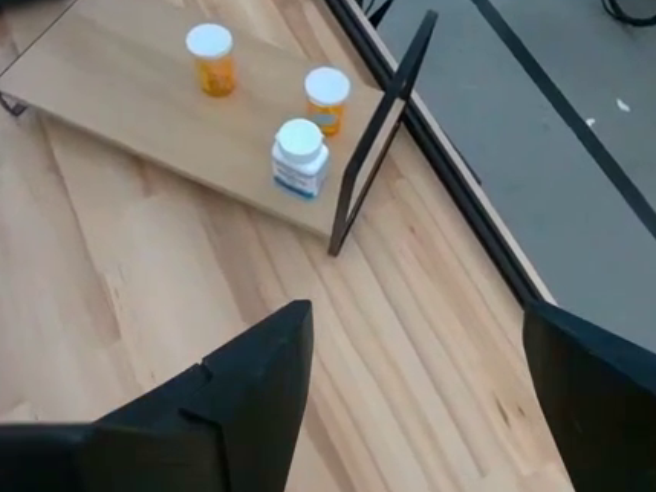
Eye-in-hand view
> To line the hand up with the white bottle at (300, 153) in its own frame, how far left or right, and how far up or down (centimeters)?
Left: 7.9 centimeters, down: 3.5 centimeters
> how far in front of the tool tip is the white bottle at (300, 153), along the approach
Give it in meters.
0.347 meters
